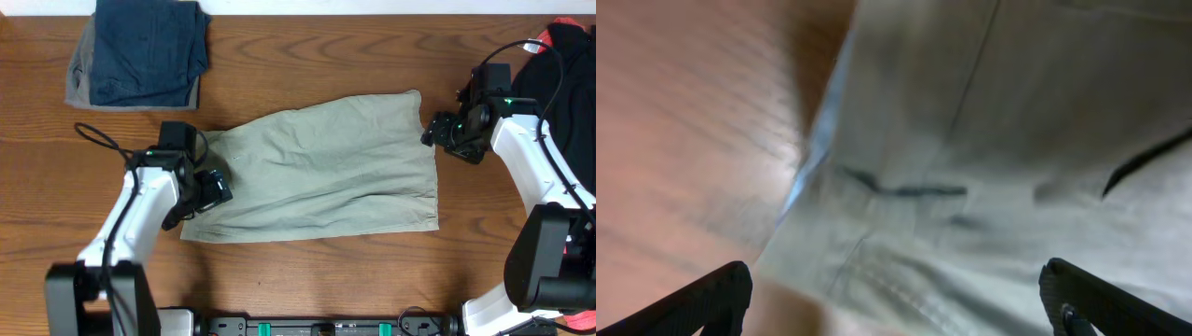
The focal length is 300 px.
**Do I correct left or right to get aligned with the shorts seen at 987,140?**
right

